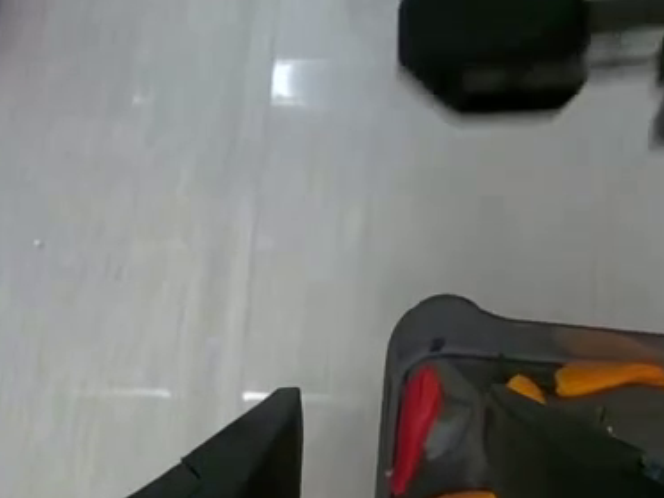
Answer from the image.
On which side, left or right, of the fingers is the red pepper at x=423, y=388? right
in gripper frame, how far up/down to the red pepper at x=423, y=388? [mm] down by 63
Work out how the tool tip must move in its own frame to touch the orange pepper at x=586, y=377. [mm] right by 102, then down by 58, then forward by 142
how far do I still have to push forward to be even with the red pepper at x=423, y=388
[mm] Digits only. 143
